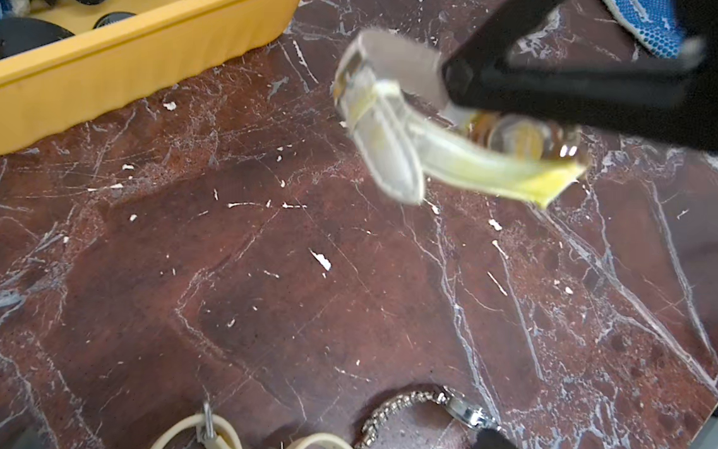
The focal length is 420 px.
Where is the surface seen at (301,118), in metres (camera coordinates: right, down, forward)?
(-0.036, -0.059, 0.249)

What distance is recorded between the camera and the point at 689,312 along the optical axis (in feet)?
1.083

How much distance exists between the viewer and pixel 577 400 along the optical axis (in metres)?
0.264

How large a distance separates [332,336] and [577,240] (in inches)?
7.25

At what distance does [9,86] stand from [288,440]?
174mm

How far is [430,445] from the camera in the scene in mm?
214

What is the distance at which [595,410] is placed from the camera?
266mm

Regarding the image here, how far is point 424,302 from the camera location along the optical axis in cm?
24.1

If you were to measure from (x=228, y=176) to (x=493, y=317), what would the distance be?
0.162 m

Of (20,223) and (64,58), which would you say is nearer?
(64,58)

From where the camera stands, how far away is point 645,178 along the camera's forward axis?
0.368 meters

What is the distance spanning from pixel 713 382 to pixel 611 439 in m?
0.095

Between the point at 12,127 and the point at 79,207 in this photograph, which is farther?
the point at 79,207

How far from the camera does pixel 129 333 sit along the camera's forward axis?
0.548 feet

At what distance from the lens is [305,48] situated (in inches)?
10.65

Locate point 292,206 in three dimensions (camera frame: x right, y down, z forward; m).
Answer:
(-0.037, -0.009, 0.226)

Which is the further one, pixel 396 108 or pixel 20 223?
pixel 20 223

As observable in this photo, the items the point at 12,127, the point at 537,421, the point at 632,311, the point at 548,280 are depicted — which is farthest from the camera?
the point at 632,311

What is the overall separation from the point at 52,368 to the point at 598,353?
11.31 inches

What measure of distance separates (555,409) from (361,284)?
0.119m

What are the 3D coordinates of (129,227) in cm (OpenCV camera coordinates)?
(-10.8, 0.2, 18.1)

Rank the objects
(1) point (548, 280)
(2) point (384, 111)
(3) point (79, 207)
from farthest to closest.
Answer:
1. (1) point (548, 280)
2. (3) point (79, 207)
3. (2) point (384, 111)

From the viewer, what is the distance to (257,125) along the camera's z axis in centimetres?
23.4
